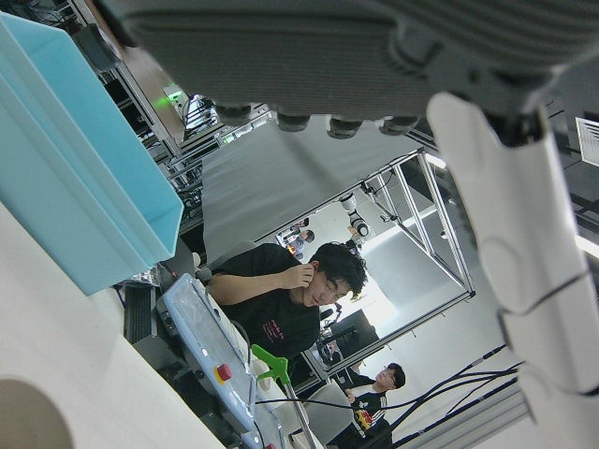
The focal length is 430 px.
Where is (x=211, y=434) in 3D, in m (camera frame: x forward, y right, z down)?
(0.676, -0.141, 0.331)

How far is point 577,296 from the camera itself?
81 millimetres

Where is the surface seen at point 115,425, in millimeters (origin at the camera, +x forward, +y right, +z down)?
(473, -203, 222)

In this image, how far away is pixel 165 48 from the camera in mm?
81

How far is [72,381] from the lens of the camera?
445 mm

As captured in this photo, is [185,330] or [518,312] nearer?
[518,312]

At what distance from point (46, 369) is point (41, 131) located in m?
0.252

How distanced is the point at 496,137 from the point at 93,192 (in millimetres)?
516

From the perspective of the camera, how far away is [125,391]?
523mm

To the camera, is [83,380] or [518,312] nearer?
[518,312]

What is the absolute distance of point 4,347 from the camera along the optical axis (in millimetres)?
385

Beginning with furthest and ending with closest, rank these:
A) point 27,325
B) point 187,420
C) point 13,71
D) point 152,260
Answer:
1. point 187,420
2. point 152,260
3. point 13,71
4. point 27,325

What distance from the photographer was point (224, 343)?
0.925 meters

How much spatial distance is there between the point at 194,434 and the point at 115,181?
0.378 metres

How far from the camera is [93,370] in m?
0.484

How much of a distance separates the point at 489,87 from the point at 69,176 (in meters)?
0.518

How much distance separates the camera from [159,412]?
1.868ft

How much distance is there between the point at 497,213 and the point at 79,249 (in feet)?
1.787

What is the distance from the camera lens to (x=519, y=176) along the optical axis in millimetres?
75

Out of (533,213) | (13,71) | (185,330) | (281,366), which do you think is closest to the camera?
(533,213)

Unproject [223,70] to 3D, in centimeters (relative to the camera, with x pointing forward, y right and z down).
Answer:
(8.5, -1.5, -3.0)

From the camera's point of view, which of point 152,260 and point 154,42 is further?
point 152,260

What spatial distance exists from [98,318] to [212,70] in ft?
1.788
